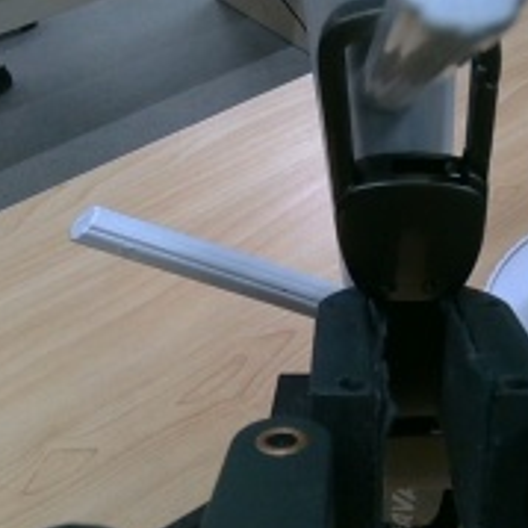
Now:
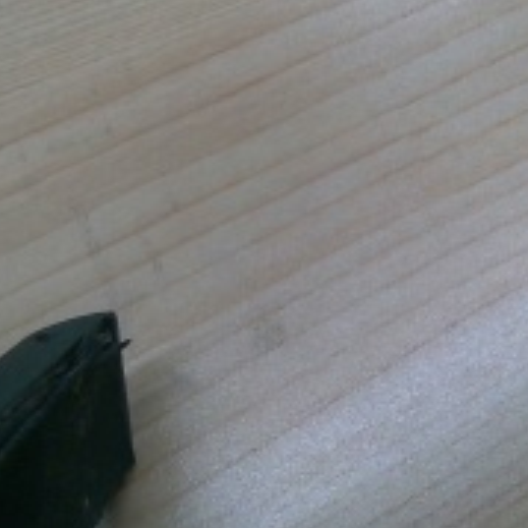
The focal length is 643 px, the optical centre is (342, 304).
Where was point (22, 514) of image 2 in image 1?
on the gripper
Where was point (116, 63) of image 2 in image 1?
out of view
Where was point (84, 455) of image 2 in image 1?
on the gripper
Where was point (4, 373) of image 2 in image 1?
on the gripper
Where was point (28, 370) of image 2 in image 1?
on the gripper
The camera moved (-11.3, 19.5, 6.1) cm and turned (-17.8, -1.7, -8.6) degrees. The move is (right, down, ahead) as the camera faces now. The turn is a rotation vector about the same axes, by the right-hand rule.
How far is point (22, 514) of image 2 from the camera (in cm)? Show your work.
In image 1: it moves with the camera, so can't triangulate
Depth by eye ≈ 6.5 cm
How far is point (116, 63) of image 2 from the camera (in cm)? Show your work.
In image 1: out of view, so can't triangulate
Depth by eye ≈ 13.0 cm
